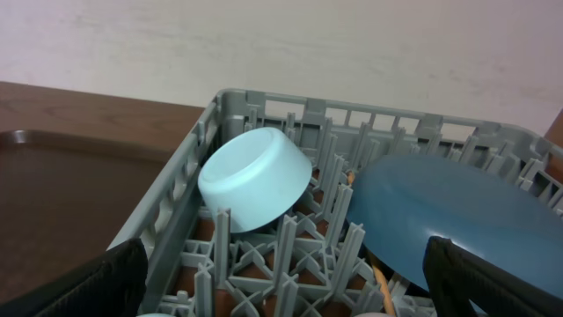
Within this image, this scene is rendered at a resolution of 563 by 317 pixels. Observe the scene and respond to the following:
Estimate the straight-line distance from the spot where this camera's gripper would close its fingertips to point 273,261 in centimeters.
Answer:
20.0

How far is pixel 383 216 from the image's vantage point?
0.24 metres

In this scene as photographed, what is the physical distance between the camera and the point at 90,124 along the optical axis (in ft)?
1.60

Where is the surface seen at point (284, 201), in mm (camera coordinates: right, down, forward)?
(5, 38, 248)

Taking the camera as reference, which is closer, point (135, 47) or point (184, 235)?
point (184, 235)

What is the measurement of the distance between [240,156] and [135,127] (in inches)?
12.75

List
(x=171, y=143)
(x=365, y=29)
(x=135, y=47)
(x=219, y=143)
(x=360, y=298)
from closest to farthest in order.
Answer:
1. (x=360, y=298)
2. (x=219, y=143)
3. (x=171, y=143)
4. (x=365, y=29)
5. (x=135, y=47)

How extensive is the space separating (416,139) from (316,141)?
162mm

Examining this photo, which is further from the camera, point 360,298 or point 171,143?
point 171,143

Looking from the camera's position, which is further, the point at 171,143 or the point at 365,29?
the point at 365,29

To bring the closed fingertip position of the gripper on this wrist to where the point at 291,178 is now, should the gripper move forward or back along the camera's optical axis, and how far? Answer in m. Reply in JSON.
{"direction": "forward", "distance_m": 0.159}

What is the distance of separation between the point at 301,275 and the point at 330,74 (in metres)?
0.41

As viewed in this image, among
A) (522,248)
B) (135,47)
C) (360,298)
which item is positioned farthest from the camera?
(135,47)

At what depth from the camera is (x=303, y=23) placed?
0.52 meters

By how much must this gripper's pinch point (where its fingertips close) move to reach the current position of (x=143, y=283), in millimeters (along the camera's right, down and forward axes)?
(-47, 10, 5)

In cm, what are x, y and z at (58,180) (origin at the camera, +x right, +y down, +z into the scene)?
(-27.8, 3.0, 35.6)

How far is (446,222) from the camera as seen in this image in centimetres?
22.0

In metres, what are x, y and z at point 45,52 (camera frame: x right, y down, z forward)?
(-0.479, -0.214, 0.579)

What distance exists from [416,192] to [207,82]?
1.547 feet

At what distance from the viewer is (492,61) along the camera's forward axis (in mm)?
535

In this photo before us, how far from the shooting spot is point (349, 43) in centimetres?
53.5

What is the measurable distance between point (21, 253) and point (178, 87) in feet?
1.34

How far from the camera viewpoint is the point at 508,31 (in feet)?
1.67

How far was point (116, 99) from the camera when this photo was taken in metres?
0.60

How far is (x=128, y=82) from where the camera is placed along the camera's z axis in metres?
0.60

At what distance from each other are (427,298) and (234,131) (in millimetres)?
339

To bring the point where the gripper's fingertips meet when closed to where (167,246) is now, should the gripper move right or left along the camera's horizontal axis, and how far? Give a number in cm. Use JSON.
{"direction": "left", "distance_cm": 9.4}
